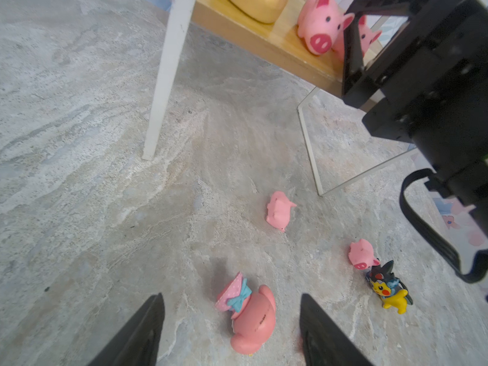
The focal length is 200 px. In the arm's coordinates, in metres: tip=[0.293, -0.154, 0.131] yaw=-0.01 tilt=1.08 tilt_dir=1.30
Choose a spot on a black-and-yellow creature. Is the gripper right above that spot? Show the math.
Black-and-yellow creature: pixel (389, 288)
Where the gripper would land: (173, 311)
Offset right in the image ≈ 0.289 m
Offset up in the image ≈ 0.028 m
Image right, in the arm's axes = (cos(yaw), sin(yaw)) = (cos(-0.01), sin(-0.01)) = (1.000, -0.010)
Image up, in the arm's axes = (-sin(yaw), cos(yaw)) = (0.010, 1.000)
Move = offset right × image right + offset up × image up = 0.289 × (1.000, -0.010) + 0.028 × (0.010, 1.000) = (0.289, 0.025) m
Goal = tip + move = (0.293, -0.154) + (0.289, 0.025) = (0.582, -0.129) m
Length of the move = √(0.289² + 0.025²) = 0.290 m
Lined up (within 0.02 m)? 0.290 ≥ 0.02, so no
